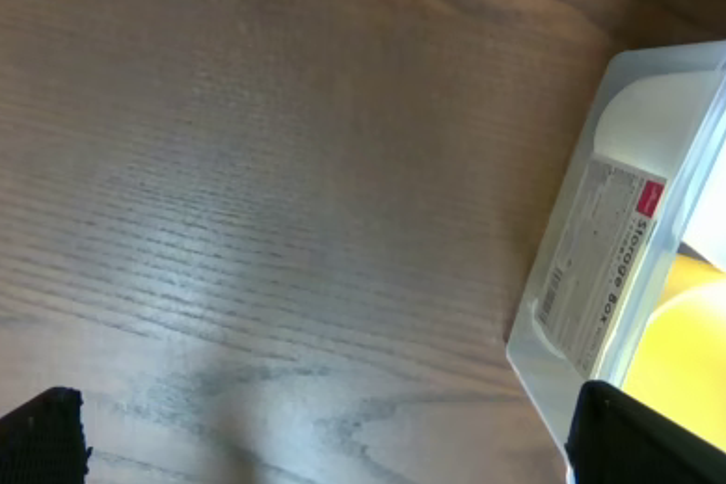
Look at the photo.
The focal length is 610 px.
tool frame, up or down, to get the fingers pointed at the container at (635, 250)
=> down
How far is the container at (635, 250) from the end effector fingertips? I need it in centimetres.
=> 15.8 centimetres
